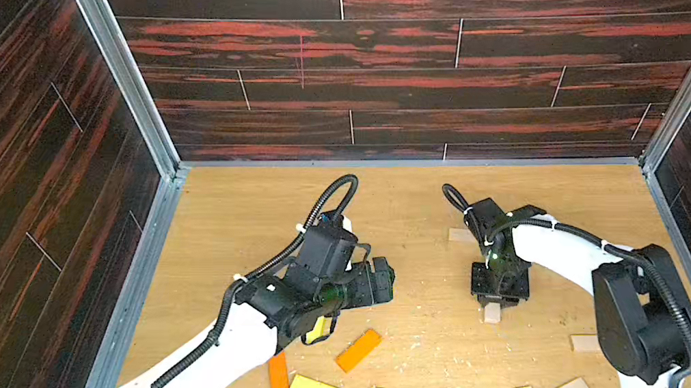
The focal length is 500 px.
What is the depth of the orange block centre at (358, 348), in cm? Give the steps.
Edge pixels: (339, 365), (377, 332)
True size ≈ 9.1 cm
Size in pixels = √((377 - 339)² + (365 - 332)²) = 50 px
Depth = focal length × true size / size in pixels = 500 × 9.1 / 50 = 91.0 cm
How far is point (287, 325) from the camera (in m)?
0.559
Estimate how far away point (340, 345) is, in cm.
93.1
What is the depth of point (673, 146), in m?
1.168
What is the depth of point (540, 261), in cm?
69.2
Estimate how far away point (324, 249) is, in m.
0.604
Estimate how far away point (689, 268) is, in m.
1.086
